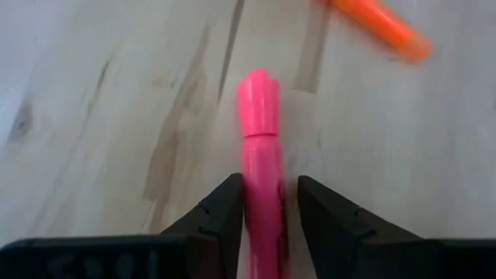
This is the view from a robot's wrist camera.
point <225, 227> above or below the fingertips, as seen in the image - below
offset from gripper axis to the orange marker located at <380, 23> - 52 mm right / 68 mm up
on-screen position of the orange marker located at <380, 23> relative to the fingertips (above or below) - above
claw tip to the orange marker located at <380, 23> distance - 93 mm
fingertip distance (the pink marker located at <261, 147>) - 19 mm
